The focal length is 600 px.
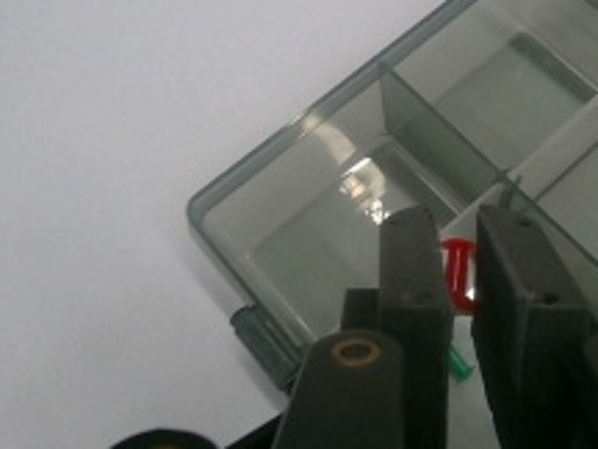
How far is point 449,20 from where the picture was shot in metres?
0.166

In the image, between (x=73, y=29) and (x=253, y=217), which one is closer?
(x=253, y=217)

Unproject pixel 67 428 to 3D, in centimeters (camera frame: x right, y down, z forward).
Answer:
(-6.4, 5.8, 18.1)

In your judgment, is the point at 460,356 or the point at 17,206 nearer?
the point at 460,356

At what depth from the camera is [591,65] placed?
0.623 ft

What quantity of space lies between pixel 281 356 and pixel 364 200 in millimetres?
62

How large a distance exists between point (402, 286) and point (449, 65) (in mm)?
134

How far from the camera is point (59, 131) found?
0.218 meters

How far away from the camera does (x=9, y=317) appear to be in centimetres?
19.7

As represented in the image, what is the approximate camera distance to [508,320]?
0.250 ft

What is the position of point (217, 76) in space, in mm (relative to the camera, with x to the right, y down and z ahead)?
(-27, -51, 215)

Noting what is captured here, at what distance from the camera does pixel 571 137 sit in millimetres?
151

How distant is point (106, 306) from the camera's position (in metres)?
0.192

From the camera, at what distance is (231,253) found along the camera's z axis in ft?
0.601

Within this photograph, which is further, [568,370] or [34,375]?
[34,375]

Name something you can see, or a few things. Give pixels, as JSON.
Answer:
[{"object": "small red pin", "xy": [455, 267]}]

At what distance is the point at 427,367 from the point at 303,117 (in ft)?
0.307
